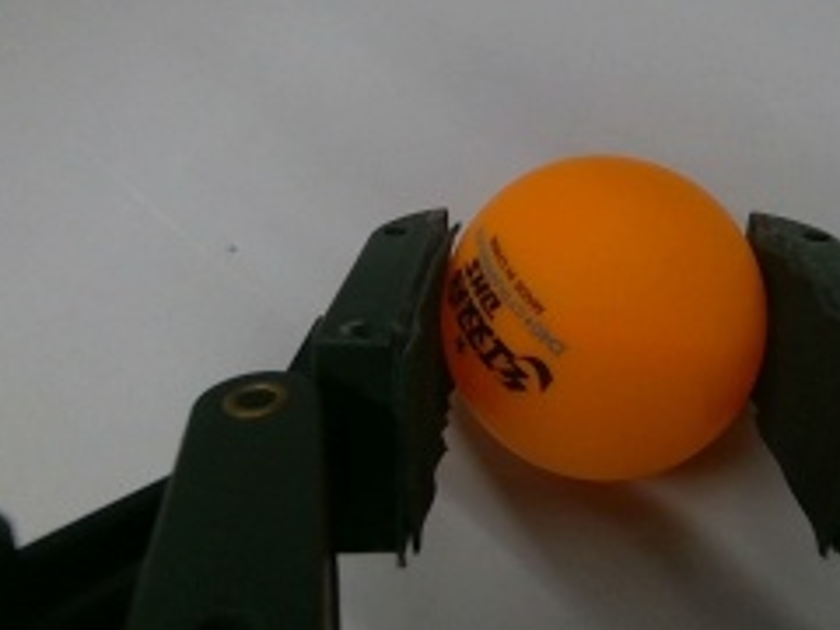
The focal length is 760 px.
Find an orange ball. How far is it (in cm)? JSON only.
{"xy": [603, 316], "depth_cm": 6.7}
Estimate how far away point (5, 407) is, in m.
0.115
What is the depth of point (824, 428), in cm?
7.1
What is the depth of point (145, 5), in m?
0.158
